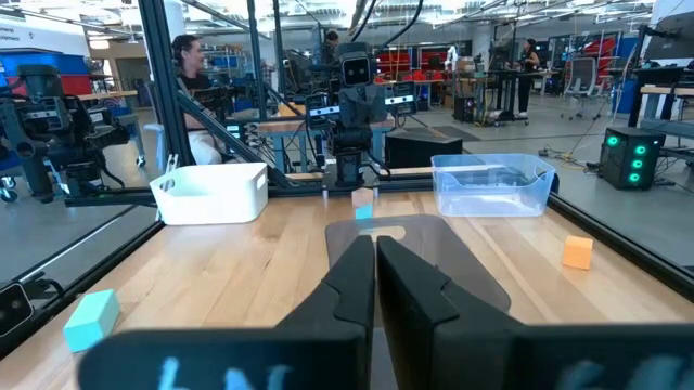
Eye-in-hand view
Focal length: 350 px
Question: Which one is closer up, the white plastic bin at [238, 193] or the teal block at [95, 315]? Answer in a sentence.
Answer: It looks like the teal block is nearer.

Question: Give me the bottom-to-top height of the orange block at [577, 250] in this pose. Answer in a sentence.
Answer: It stands 3.0 cm high.

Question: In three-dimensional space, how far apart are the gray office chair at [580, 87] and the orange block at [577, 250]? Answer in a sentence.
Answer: It comes to 505.6 cm.

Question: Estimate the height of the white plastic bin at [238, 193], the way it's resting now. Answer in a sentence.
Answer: I'd say 7.5 cm.

